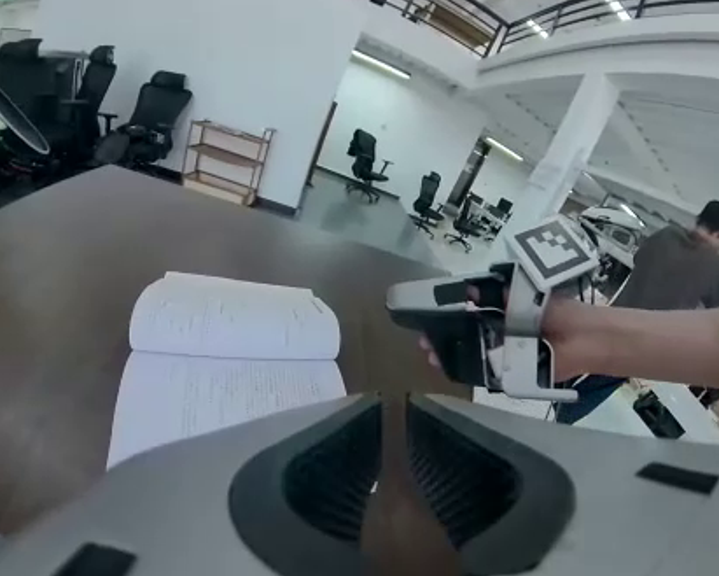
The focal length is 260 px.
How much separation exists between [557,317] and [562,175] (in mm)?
2241

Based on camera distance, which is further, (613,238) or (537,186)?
(537,186)

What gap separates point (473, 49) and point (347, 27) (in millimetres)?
2827

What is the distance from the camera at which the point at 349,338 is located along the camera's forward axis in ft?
1.498

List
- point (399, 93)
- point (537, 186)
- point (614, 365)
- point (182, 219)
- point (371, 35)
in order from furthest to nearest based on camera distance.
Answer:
1. point (399, 93)
2. point (371, 35)
3. point (537, 186)
4. point (182, 219)
5. point (614, 365)

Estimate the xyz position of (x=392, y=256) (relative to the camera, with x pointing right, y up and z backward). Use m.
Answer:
(0.105, 0.100, -0.826)

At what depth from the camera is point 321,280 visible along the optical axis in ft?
1.868

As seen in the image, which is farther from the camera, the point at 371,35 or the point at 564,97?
the point at 371,35

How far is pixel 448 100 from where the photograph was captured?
4.417 m

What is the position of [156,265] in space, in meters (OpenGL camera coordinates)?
(-0.357, 0.034, -0.410)

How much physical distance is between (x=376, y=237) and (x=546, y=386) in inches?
130.77

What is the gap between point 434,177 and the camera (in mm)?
4753

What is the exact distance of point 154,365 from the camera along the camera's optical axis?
0.270 metres

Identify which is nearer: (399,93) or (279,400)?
(279,400)

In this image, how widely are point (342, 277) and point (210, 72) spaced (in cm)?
272.3

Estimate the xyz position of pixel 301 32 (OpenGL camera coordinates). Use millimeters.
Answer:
(-612, 2340, -1812)

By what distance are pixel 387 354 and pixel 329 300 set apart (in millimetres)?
157

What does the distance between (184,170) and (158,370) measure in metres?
2.703

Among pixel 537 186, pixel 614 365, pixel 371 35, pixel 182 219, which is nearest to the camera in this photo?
pixel 614 365

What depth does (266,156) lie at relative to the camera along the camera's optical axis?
2419 millimetres

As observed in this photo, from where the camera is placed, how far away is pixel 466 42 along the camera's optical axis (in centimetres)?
309.3

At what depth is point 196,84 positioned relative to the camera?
1.917 metres

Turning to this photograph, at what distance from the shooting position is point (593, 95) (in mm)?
1291
